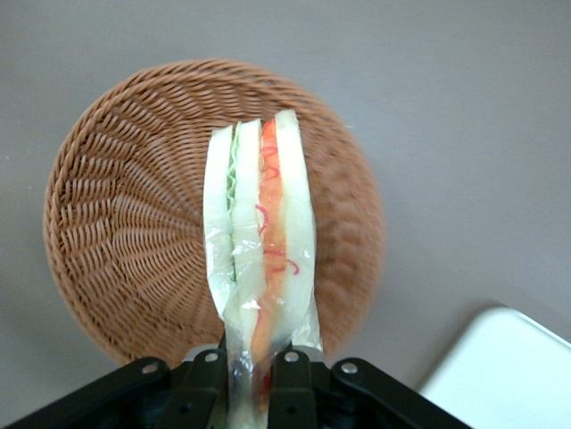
sandwich visible? Yes
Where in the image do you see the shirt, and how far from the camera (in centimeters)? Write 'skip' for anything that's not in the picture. skip
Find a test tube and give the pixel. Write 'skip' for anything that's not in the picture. skip
Which of the point at (x=189, y=81) and the point at (x=387, y=171) is at the greater distance from the camera? The point at (x=387, y=171)
Distance of the tray near (x=508, y=375) from the lens? Write 'skip' for anything that's not in the picture. 35.4 cm
Estimate the camera's range to the basket near (x=125, y=224). Write 'skip' for anything that's not in the picture. 34.0 cm
If you stretched a string from the point at (x=260, y=399) straight to the point at (x=480, y=136), how long would it be? 31.1 cm
